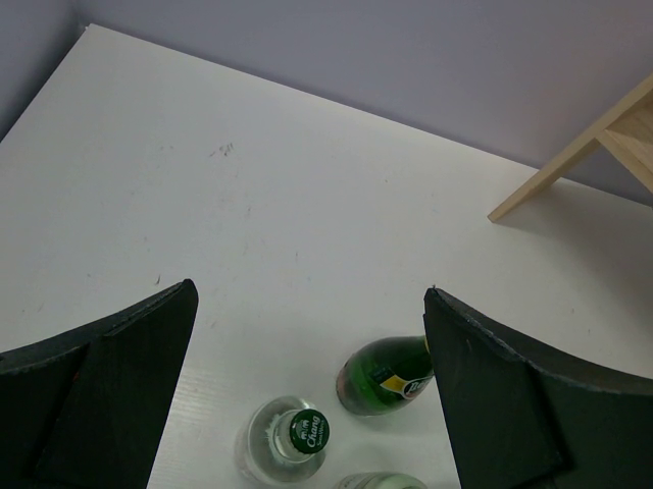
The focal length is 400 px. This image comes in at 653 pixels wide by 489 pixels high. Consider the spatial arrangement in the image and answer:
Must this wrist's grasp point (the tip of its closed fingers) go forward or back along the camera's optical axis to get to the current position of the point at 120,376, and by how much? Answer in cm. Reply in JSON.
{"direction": "back", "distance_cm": 5.3}

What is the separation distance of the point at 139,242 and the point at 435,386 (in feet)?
1.270

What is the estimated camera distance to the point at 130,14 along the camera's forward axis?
1.952 ft

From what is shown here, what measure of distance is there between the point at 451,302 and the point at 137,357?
9.2 centimetres

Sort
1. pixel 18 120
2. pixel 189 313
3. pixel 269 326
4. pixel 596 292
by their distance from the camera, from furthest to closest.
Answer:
pixel 596 292 > pixel 18 120 > pixel 269 326 > pixel 189 313

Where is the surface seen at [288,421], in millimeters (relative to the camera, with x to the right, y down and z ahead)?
(-24, 115, 262)

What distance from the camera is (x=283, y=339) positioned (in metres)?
0.451

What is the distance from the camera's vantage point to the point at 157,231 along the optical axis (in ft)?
1.542

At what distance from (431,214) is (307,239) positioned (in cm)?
21.2

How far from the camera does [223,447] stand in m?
0.382

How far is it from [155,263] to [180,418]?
17.0cm

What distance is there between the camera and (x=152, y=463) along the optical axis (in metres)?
0.115

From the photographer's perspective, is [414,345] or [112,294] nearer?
[414,345]

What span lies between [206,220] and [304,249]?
0.128 metres

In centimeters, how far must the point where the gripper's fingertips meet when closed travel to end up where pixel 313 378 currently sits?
31.7

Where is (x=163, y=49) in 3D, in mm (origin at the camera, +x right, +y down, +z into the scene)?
(-253, -310, 620)

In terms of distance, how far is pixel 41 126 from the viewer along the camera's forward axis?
0.491 m

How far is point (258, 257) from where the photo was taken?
493 millimetres

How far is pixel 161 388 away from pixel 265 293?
0.353m

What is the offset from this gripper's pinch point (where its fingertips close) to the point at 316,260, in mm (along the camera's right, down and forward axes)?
(-5, -1, 367)

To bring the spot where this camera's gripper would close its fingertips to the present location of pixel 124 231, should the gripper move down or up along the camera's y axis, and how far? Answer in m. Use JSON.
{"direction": "up", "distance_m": 0.035}

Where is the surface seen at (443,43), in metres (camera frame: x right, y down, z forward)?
(0.175, -0.302, 0.585)

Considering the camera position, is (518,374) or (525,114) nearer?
(518,374)

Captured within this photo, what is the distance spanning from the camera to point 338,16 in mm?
568

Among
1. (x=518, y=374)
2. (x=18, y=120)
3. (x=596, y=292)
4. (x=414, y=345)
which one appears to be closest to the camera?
(x=518, y=374)

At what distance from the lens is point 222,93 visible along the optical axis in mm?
612
